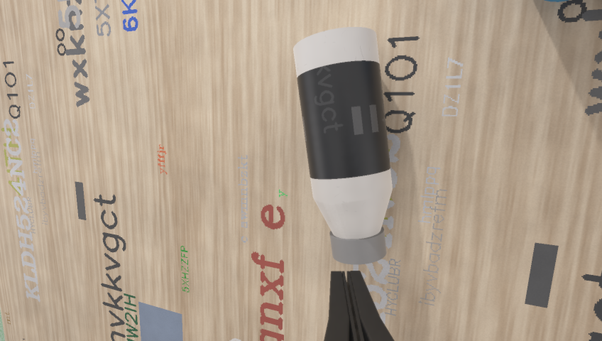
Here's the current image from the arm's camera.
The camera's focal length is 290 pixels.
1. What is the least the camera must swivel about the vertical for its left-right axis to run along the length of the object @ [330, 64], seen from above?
82 degrees
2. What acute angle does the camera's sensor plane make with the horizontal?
21 degrees
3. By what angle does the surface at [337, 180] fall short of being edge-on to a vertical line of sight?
84 degrees
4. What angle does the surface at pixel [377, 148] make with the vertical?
36 degrees
